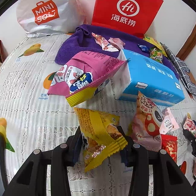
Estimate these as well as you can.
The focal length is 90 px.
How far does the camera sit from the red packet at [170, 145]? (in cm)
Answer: 10.1 centimetres
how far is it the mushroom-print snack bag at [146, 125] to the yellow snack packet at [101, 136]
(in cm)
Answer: 5.4 centimetres
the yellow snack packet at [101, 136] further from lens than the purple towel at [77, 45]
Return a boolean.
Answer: false
